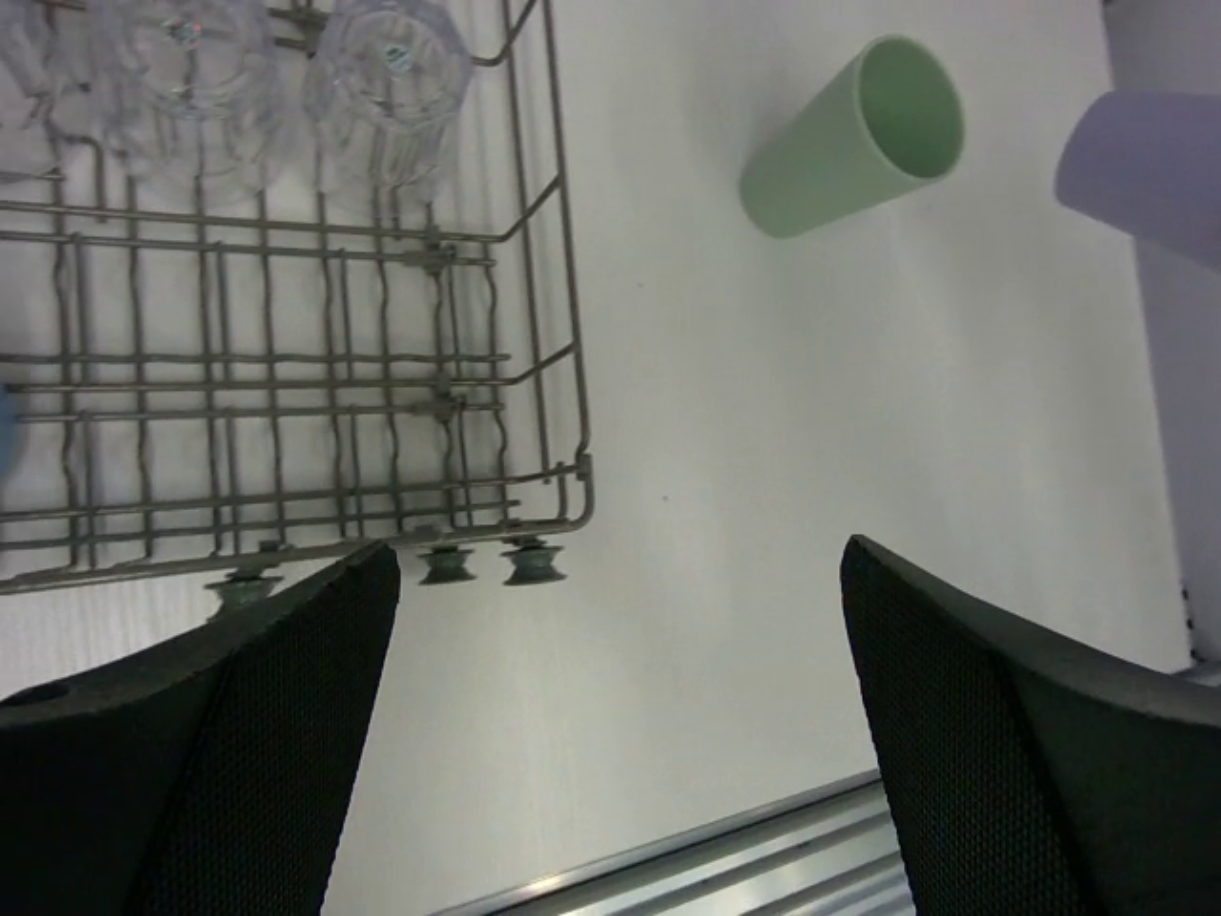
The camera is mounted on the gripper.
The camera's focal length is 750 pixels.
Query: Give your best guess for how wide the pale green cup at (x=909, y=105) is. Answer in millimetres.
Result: 77 millimetres
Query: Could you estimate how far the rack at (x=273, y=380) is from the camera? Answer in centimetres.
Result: 37.6 centimetres
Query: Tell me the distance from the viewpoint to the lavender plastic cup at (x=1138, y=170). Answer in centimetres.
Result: 37.3 centimetres
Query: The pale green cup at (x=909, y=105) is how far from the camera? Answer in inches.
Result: 18.0 inches
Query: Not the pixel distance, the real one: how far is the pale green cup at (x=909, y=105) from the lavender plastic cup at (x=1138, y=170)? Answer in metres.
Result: 0.140 metres
